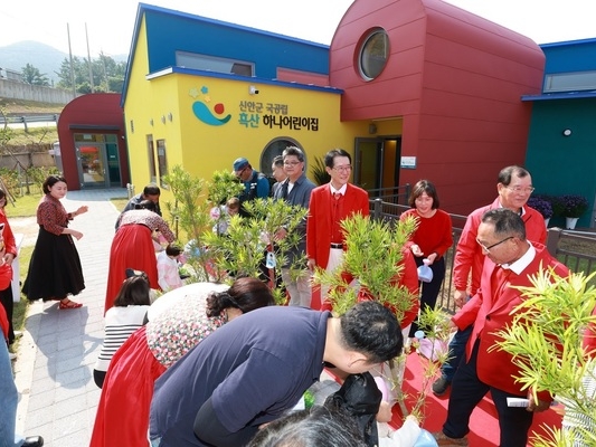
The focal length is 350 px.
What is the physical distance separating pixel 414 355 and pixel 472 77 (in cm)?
668

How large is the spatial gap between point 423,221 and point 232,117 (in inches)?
190

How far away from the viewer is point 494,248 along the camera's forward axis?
1838mm

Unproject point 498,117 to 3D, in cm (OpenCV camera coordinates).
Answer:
(487, -257, 846)

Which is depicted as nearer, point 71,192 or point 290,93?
point 290,93

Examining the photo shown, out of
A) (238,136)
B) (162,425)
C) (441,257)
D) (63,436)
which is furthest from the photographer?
(238,136)

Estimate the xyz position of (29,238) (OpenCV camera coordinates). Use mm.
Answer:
(-6156, 349, 8255)

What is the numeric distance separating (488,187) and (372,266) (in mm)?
8411

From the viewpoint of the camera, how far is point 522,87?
8.85 m

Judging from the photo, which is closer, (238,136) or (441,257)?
(441,257)

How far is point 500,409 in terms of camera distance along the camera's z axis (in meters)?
1.98

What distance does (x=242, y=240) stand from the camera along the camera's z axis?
8.20ft

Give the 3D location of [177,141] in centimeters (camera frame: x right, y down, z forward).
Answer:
(-227, -155, 670)

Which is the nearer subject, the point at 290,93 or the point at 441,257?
the point at 441,257

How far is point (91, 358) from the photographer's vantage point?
349cm

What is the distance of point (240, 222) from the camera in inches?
111

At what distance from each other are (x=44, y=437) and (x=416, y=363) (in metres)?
2.99

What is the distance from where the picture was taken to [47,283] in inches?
174

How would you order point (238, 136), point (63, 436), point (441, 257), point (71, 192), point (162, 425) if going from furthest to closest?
point (71, 192)
point (238, 136)
point (441, 257)
point (63, 436)
point (162, 425)

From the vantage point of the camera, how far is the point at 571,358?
72 centimetres

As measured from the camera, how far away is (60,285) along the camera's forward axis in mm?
4464

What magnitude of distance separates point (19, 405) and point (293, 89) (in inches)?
270

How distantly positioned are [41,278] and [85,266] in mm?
2023
